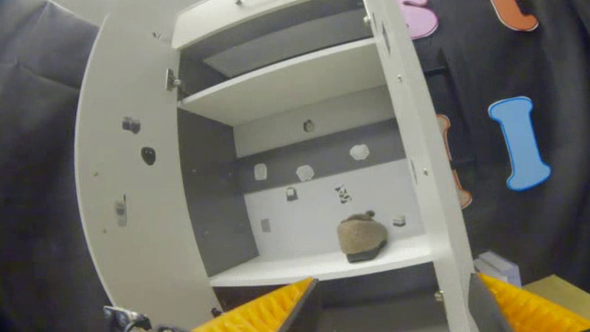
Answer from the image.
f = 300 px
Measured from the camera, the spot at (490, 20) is 682 mm away.
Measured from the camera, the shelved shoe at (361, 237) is 507 mm away.
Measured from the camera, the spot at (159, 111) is 566 mm away.
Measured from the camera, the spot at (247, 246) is 769 mm away.
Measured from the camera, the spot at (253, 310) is 116 mm away.
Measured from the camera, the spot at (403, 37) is 205 mm away.
